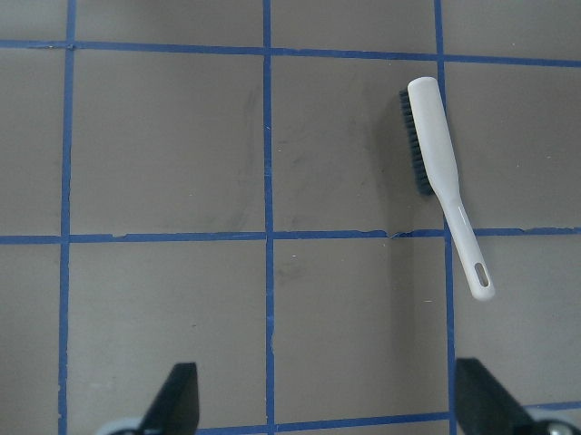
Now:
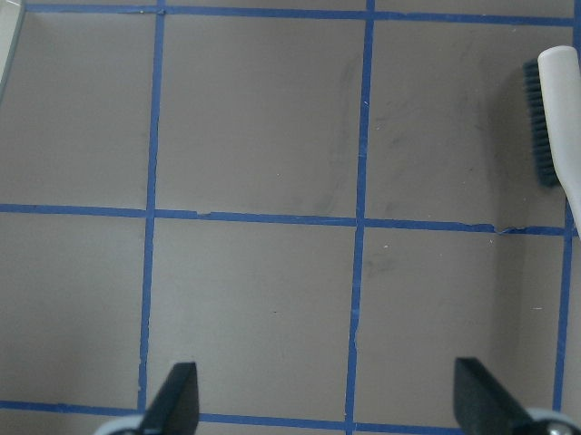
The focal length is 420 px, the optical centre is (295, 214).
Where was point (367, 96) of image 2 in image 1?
[268, 122]
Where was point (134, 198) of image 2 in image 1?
[48, 225]
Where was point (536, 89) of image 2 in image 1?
[409, 113]
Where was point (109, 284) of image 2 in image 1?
[23, 312]
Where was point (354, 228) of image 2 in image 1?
[264, 241]
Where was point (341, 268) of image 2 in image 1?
[255, 279]
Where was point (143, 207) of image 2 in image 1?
[58, 234]
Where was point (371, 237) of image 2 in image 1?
[280, 249]
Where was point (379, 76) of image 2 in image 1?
[279, 104]
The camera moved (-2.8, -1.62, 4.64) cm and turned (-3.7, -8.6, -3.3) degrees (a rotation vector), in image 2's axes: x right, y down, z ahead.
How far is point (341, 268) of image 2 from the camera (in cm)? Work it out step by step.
In image 1: (255, 279)
Lens distortion: small
Without the rotation = (255, 279) rotated by (3.7, 8.6, 3.3) degrees = (315, 251)
Parallax in x = 315 - 341 = -26 px
Pixels from centre = 315 - 295 = 20 px
Depth = (focal length * move right - pixels from centre * move ahead) / parallax = (420 * (-2.8) - 20 * 4.64) / (-26) = (-1176 - 92.8) / (-26) = -1268.8 / (-26) = 48.8 cm
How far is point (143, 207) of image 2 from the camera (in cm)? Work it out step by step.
In image 1: (58, 234)
Lens distortion: small
Without the rotation = (58, 234) rotated by (3.7, 8.6, 3.3) degrees = (135, 195)
Parallax in y = 195 - 207 = -12 px
Pixels from centre = 195 - 214 = -19 px
Depth = (focal length * move down - pixels from centre * move ahead) / parallax = (420 * (-1.62) - (-19) * 4.64) / (-12) = (-680.4 - (-88.16)) / (-12) = -592.24 / (-12) = 49.4 cm
